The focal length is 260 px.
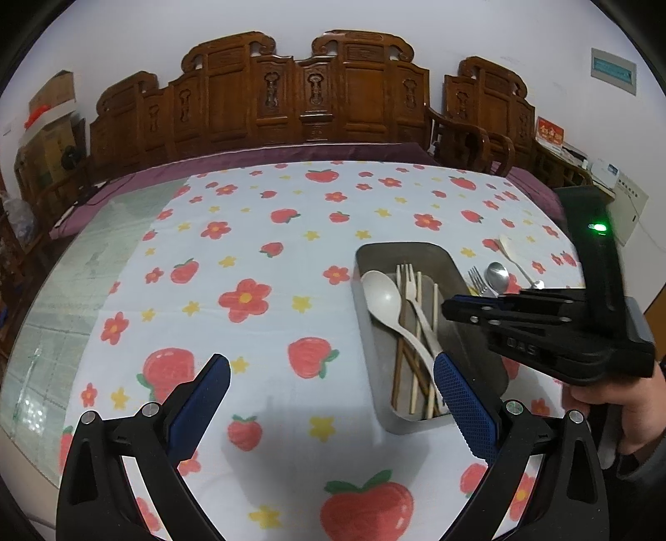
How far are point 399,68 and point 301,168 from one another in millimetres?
972

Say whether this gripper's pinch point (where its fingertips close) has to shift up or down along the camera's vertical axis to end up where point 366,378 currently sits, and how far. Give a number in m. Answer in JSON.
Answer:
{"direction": "down", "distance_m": 0.062}

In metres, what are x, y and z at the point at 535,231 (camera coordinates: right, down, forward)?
(0.482, -0.122, 0.458)

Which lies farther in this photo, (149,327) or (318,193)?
(318,193)

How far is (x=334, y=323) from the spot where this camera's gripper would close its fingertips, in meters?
0.161

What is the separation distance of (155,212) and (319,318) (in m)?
0.492

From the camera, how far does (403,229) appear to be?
0.424 metres

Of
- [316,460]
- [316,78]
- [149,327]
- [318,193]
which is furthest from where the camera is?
[316,78]

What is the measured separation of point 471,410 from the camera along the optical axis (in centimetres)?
7.5

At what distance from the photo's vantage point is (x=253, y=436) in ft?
0.653

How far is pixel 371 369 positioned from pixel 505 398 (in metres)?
0.163

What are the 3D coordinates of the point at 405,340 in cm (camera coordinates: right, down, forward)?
(8.0, 6.3, 27.1)

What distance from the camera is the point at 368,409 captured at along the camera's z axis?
22.1 centimetres

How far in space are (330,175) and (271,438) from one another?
0.550 metres

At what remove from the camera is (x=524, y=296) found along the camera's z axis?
17.0cm

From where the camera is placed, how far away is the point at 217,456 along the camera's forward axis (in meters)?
0.180

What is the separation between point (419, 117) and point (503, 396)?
1.353m

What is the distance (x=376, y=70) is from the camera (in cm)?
95.2

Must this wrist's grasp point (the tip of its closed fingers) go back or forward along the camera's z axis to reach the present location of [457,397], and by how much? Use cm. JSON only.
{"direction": "back", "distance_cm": 4.3}

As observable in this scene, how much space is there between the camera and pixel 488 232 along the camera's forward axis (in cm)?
43.5

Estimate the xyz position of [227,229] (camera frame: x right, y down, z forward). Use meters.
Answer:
(-0.187, -0.096, 0.422)

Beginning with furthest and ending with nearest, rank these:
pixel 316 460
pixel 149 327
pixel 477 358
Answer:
pixel 149 327 > pixel 477 358 > pixel 316 460

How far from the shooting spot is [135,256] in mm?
376

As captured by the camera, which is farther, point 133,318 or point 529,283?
point 529,283

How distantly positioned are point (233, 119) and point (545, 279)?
140.9 cm

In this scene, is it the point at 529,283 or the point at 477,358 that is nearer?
the point at 477,358

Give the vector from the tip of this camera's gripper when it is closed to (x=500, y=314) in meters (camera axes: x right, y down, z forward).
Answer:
(0.114, -0.014, 0.015)
